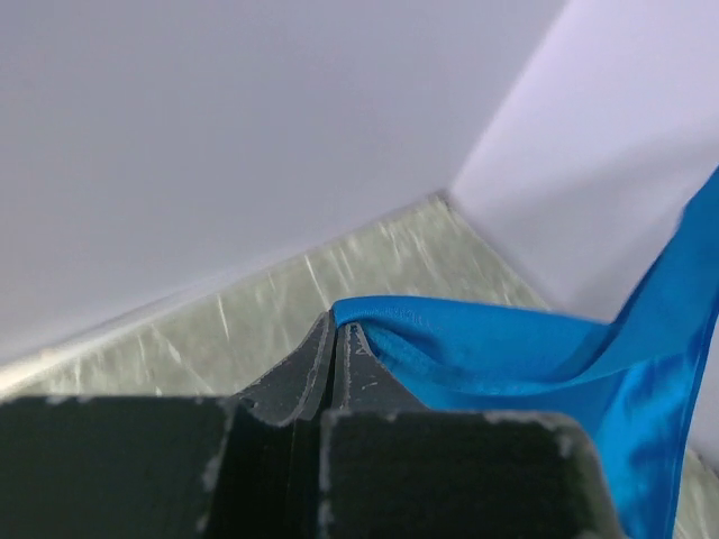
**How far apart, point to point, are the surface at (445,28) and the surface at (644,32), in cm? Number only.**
27.8

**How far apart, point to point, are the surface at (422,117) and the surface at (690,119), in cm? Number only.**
34.3

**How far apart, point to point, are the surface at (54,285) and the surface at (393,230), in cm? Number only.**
51.1

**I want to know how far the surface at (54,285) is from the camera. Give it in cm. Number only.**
43.0

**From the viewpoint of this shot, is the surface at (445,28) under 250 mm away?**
No.

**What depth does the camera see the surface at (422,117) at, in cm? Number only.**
61.6

